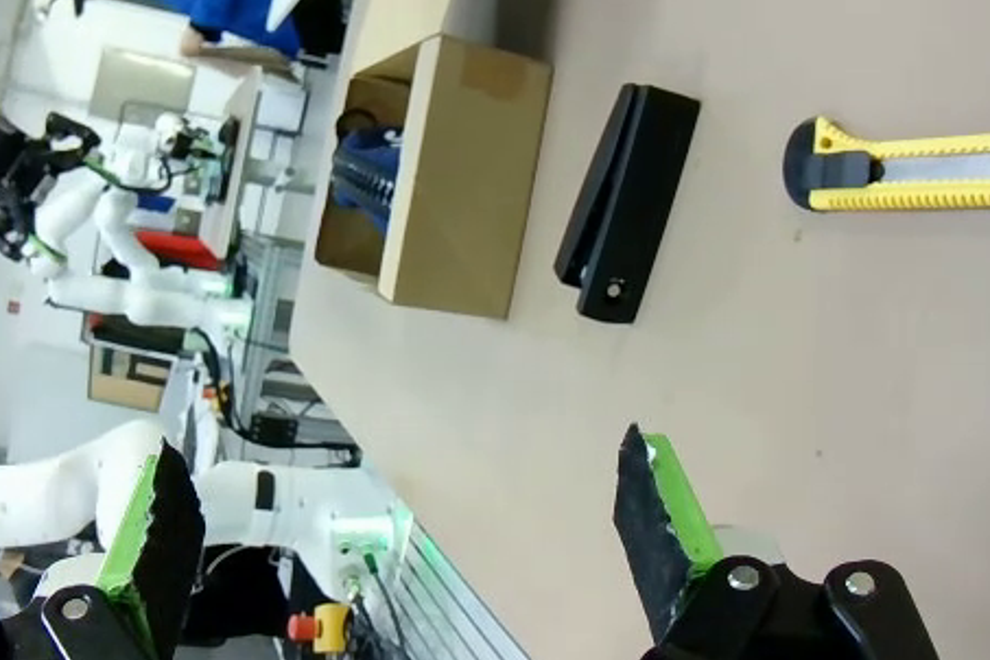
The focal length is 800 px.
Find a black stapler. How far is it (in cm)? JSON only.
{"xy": [621, 210], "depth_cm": 38.9}
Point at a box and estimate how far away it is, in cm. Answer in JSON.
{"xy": [466, 101], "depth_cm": 52.1}
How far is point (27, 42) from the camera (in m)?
5.73
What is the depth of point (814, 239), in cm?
29.2
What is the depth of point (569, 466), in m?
0.43
